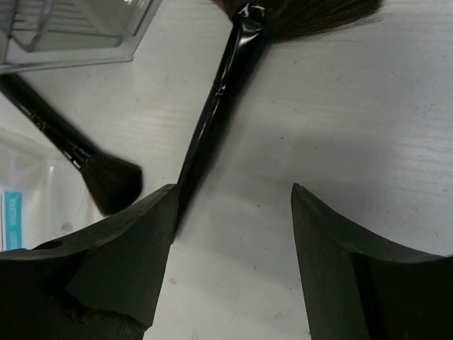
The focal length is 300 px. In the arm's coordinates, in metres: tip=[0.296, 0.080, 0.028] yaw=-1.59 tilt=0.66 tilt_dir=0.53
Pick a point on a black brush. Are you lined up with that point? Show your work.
Black brush: at (112, 178)
Spot straight below the gripper: (246, 180)
Gap right in the picture ≈ -0.089 m
Gap up in the picture ≈ -0.010 m
Picture right, in the arm's axes = (cos(yaw), sin(yaw)) = (cos(-1.59), sin(-1.59)) = (-0.019, -1.000)
Picture up, in the arm's axes = (-sin(yaw), cos(yaw)) = (1.000, -0.019)
Move = gap right × picture right + gap up × picture up = -0.089 × (-0.019, -1.000) + (-0.010) × (1.000, -0.019) = (-0.008, 0.089) m
New position = tip + move = (0.296, 0.080) + (-0.008, 0.089) = (0.288, 0.169) m
Length of the move = √((-0.008)² + 0.089²) = 0.089 m
Lined up (within 0.02 m)? 0.089 ≥ 0.02, so no
